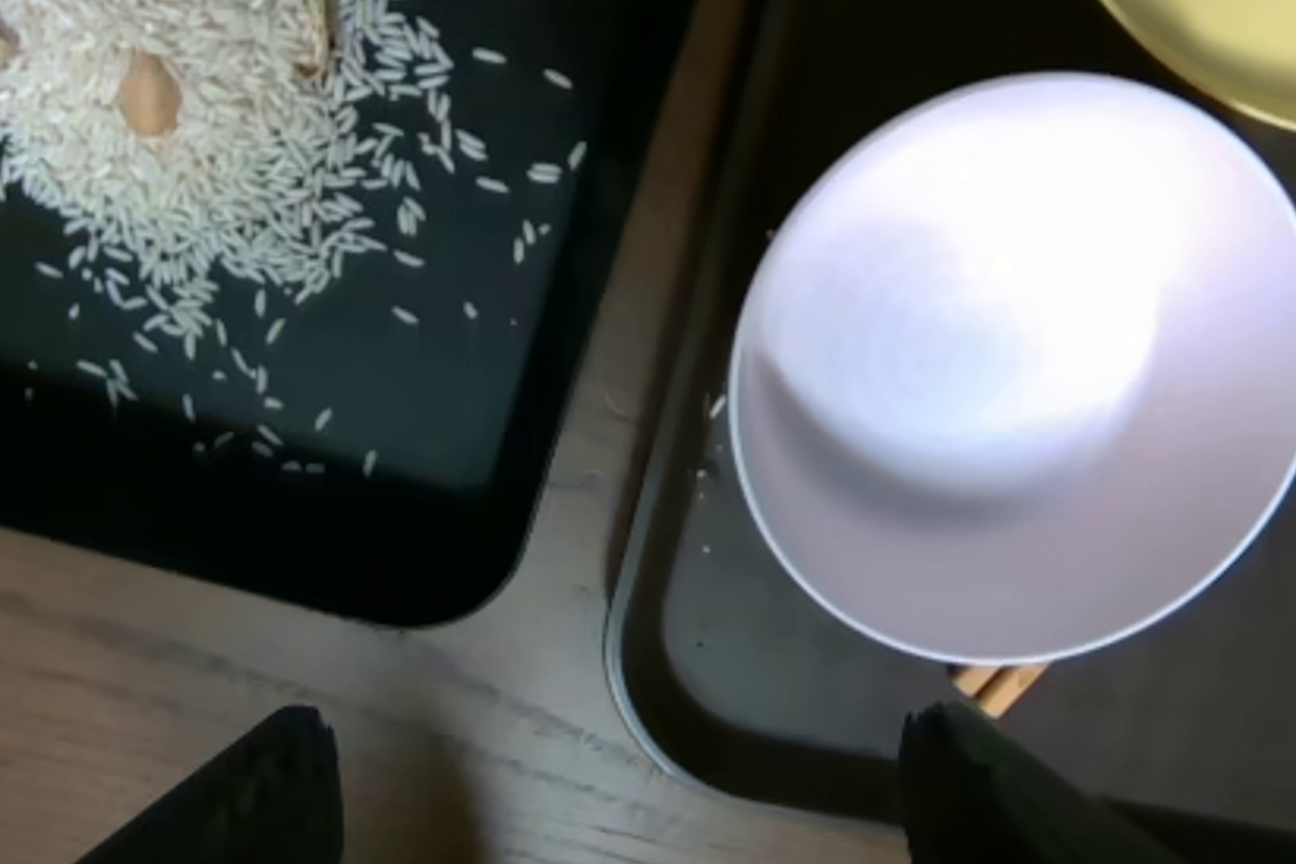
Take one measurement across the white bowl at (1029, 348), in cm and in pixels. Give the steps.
Actual size ≈ 11.9 cm
Opposite edges: (807, 589), (1246, 150)
Size in pixels = √((1246 − 807)² + (589 − 150)²) = 621 px
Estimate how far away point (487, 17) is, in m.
0.223
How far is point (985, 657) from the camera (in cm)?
21.7
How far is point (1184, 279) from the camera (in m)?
0.226
